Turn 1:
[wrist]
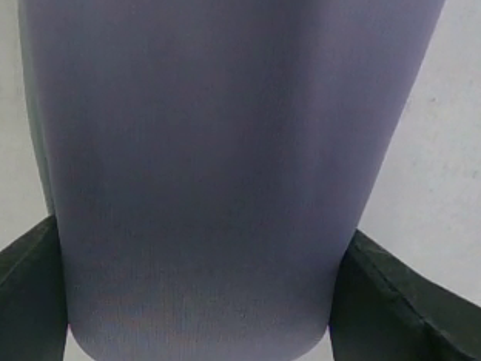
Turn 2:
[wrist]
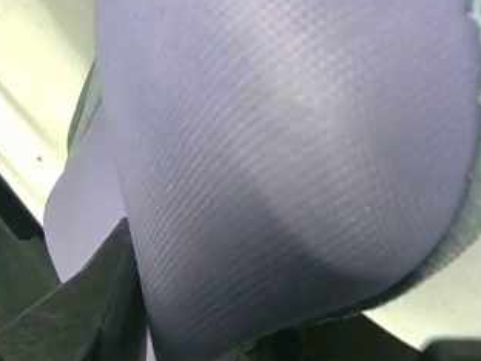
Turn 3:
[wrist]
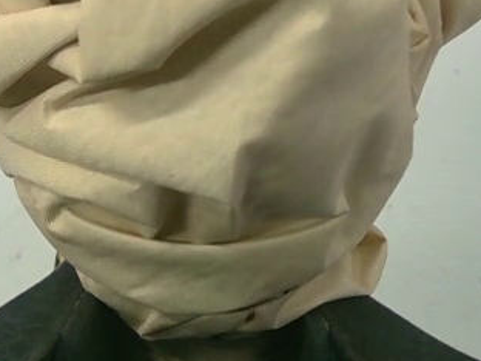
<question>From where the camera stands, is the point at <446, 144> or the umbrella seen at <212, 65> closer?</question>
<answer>the umbrella seen at <212, 65></answer>
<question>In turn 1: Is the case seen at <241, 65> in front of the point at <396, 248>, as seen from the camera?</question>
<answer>yes</answer>
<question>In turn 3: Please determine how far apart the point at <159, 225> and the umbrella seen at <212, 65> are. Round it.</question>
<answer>about 1 inch</answer>
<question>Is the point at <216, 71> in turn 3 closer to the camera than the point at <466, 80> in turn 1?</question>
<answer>yes</answer>
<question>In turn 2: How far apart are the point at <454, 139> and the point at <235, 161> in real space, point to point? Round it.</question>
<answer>about 1 inch</answer>
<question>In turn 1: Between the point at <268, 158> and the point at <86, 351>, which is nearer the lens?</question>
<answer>the point at <268, 158></answer>
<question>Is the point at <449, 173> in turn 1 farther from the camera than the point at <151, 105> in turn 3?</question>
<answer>yes</answer>
